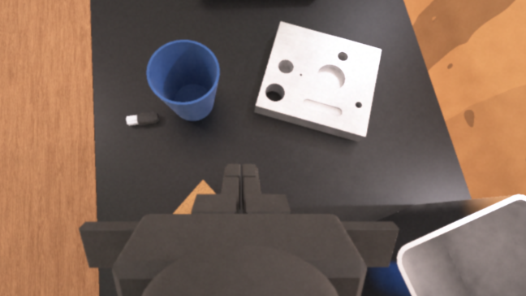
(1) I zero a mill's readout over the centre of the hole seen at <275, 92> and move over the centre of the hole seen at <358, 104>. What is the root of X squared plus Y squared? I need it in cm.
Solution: 12.6 cm
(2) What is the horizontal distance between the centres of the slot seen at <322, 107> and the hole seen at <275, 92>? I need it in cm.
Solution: 7.3 cm
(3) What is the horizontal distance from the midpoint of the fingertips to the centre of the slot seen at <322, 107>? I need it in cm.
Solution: 18.6 cm
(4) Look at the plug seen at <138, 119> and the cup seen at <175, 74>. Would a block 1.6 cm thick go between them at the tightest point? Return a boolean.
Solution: True
